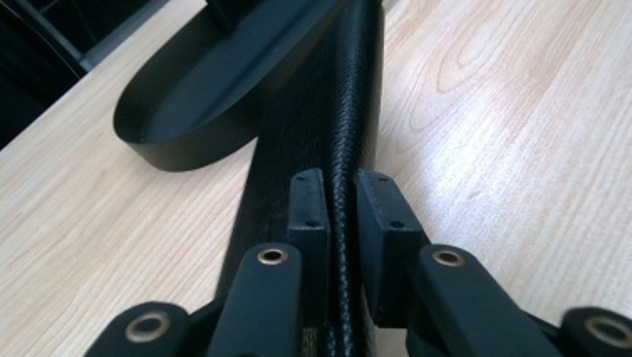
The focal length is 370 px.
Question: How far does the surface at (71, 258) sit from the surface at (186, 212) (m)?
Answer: Straight line: 0.096 meters.

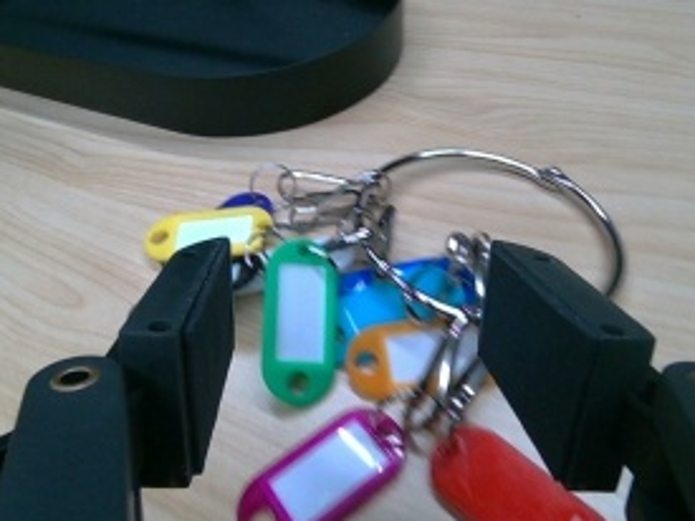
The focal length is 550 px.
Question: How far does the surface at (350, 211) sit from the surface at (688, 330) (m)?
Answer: Straight line: 0.112 meters.

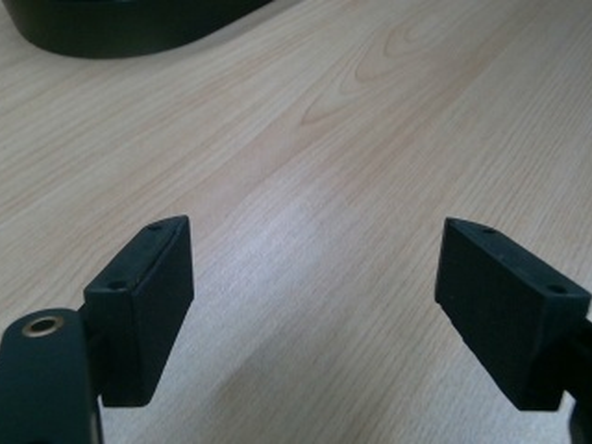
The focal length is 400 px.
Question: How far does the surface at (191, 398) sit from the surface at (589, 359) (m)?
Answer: Straight line: 0.096 meters.

